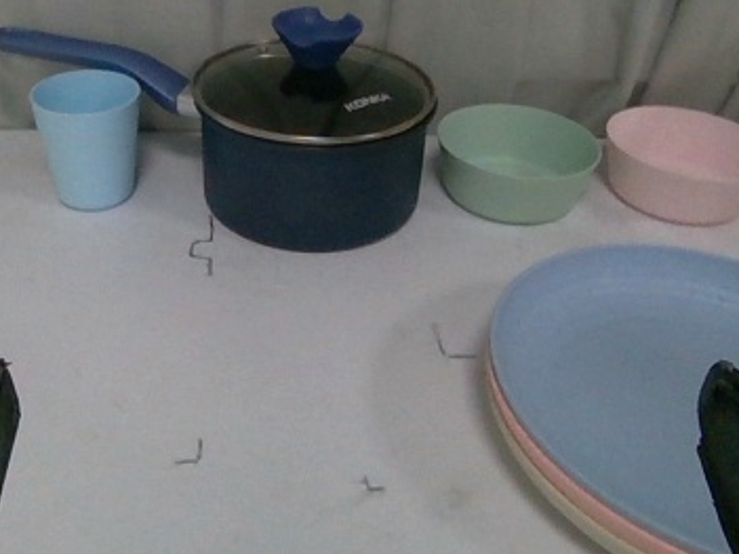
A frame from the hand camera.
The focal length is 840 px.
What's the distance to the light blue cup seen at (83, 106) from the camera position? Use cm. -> 61.8 cm
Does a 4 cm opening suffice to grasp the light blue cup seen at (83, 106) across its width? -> no
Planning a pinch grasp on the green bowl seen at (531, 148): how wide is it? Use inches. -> 4.4 in
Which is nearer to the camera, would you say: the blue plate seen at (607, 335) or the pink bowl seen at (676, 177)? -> the blue plate
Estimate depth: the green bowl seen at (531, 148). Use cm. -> 66.7 cm
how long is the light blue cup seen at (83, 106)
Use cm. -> 10.2 cm
